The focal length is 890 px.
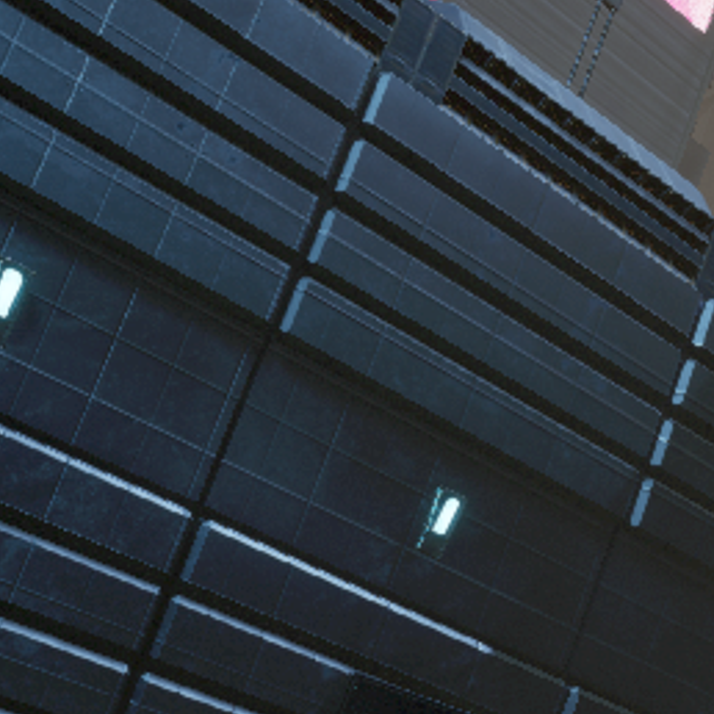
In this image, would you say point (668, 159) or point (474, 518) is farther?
point (668, 159)

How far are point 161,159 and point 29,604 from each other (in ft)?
16.9

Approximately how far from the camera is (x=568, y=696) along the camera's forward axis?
12.4 metres

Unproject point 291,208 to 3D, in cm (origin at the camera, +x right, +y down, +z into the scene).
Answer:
(-85, -167, 1102)

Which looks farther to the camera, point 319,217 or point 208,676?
point 319,217

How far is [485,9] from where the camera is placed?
2795cm

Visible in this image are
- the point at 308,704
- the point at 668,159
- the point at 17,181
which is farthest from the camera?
the point at 668,159

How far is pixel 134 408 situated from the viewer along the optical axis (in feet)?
32.4

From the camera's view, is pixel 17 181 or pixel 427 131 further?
pixel 427 131

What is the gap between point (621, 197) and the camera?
14.4 meters

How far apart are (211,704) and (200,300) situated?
472 centimetres

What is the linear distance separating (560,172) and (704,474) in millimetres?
4809

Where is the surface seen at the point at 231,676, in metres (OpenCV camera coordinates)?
(-1.44, 3.72, 9.79)

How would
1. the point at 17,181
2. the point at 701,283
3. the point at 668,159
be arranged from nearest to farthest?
1. the point at 17,181
2. the point at 701,283
3. the point at 668,159

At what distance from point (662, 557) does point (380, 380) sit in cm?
549

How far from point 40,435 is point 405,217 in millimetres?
5302

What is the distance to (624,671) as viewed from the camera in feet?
43.2

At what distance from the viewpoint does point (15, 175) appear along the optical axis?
9.33 metres

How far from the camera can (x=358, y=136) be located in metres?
11.9

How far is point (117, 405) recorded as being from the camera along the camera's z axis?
32.0ft

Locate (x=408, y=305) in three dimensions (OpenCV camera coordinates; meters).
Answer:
(0.54, -0.55, 11.72)

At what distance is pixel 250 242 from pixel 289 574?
3941 mm

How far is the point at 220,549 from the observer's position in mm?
9945
